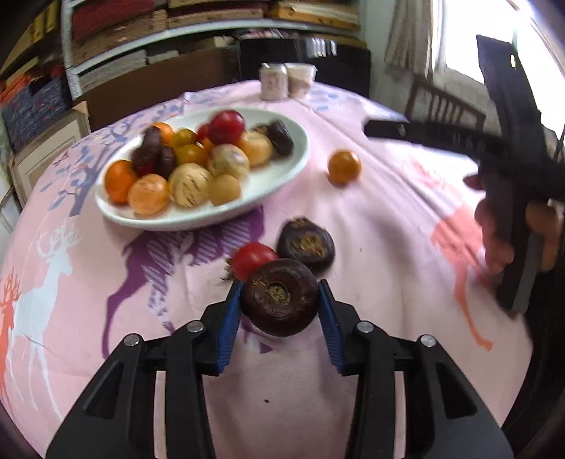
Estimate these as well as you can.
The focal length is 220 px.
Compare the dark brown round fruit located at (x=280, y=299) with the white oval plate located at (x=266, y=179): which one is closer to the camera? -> The dark brown round fruit
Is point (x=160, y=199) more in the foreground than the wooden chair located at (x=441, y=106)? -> Yes
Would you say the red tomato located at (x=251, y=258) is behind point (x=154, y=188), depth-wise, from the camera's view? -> No
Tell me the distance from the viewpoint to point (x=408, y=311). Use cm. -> ~13cm
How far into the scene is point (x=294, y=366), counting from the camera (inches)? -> ~4in
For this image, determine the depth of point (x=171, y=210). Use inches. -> ~7in
